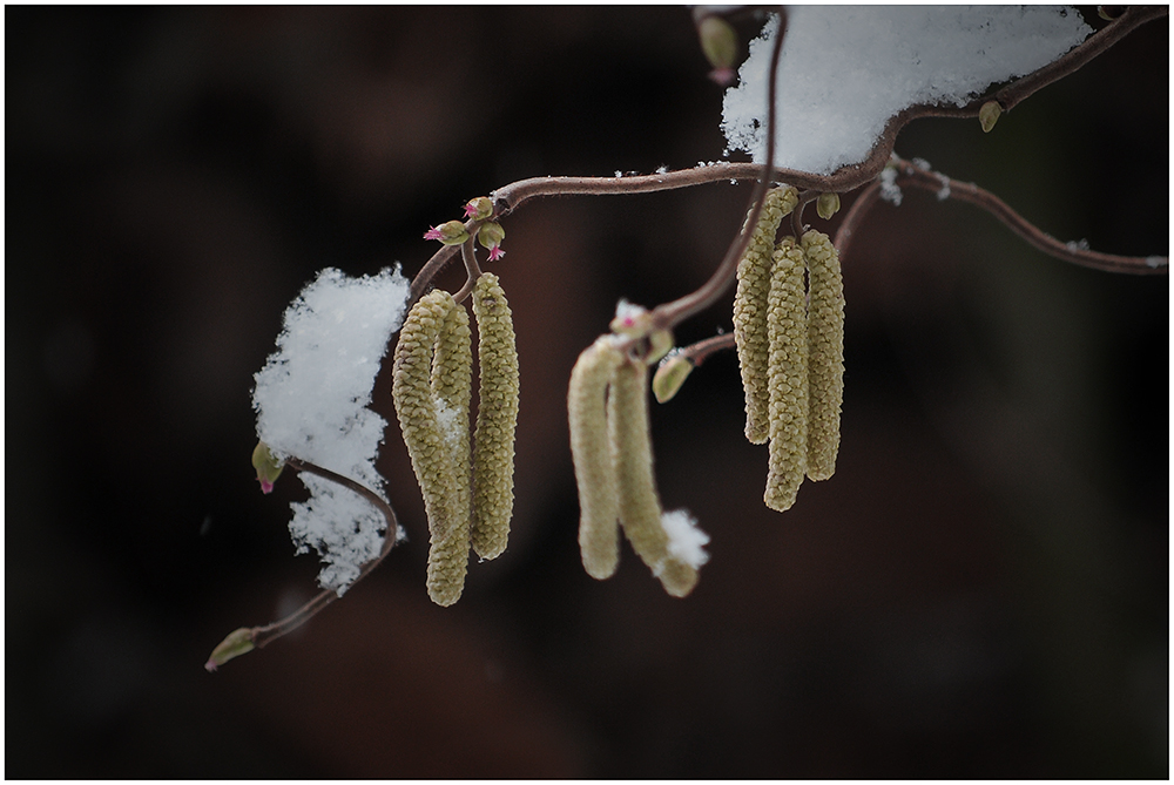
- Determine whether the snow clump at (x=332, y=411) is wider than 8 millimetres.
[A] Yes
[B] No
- A
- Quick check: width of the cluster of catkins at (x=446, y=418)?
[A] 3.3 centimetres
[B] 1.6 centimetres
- B
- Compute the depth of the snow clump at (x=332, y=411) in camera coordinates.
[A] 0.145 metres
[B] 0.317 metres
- A
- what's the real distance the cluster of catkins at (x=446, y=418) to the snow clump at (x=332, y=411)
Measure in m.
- 0.022 metres
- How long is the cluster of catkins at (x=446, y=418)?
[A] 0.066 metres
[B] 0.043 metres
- B
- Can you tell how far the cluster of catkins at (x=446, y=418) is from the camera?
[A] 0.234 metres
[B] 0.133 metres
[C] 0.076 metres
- B
